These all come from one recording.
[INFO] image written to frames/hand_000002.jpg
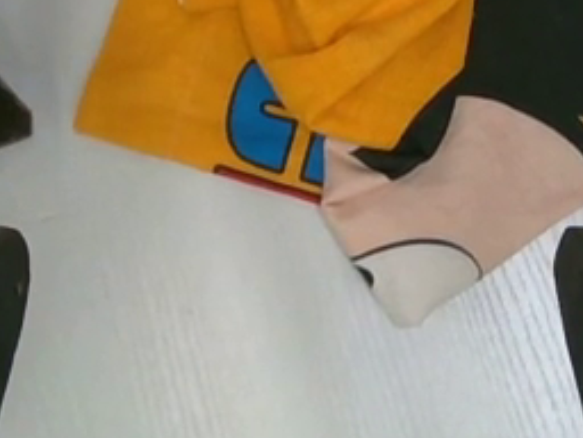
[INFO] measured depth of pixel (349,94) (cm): 38.9
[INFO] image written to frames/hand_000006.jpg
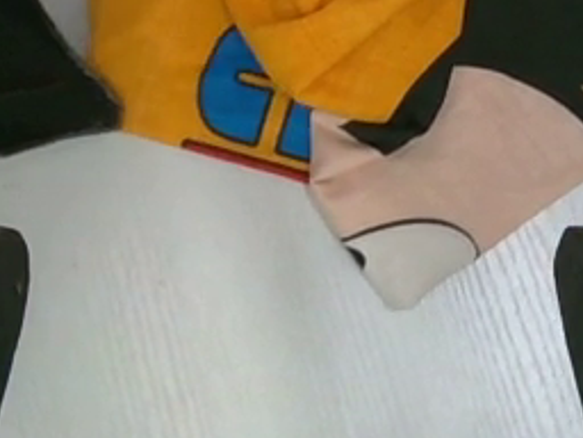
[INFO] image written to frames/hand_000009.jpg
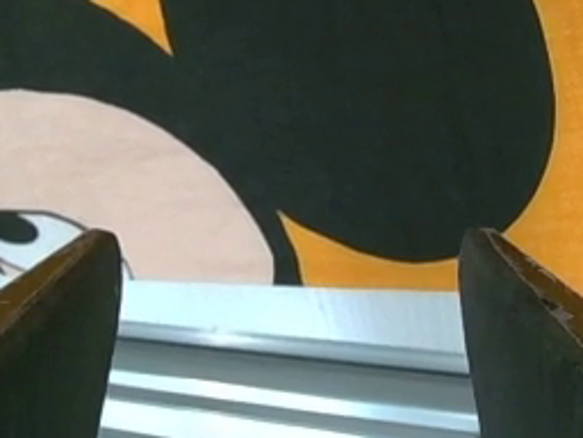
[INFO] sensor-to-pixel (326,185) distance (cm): 33.1
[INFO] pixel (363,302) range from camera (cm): 35.8
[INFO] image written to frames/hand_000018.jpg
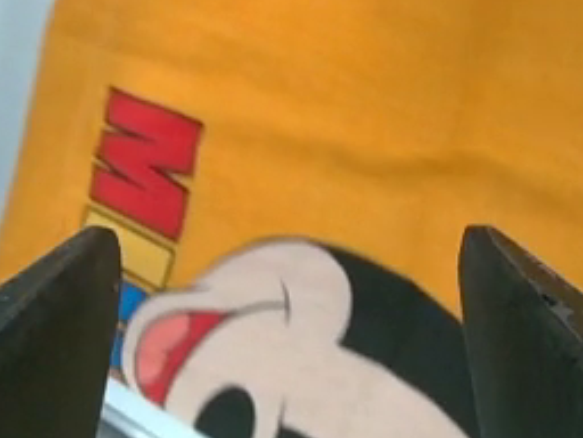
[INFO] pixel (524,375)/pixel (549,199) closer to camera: pixel (524,375)
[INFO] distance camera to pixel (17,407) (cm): 9.9
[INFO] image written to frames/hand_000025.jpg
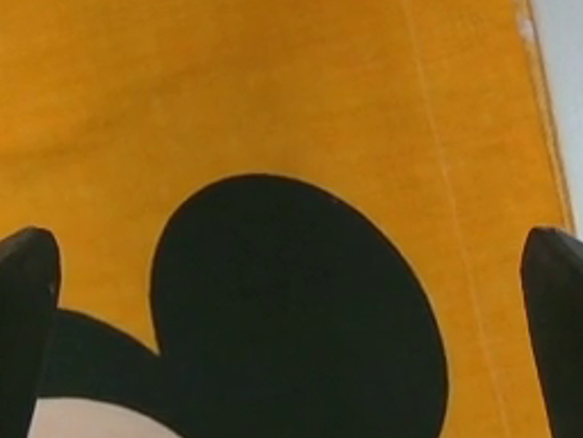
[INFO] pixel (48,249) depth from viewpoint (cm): 14.9
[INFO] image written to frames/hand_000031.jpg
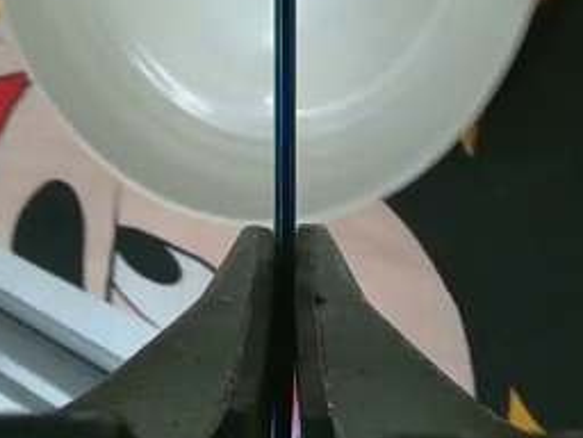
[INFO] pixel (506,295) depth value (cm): 26.3
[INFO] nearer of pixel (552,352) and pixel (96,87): pixel (552,352)
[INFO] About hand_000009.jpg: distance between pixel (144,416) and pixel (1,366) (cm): 37.0
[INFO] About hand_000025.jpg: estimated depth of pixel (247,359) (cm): 43.7
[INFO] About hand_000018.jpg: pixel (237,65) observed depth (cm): 50.1
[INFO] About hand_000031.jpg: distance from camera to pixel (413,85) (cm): 24.8
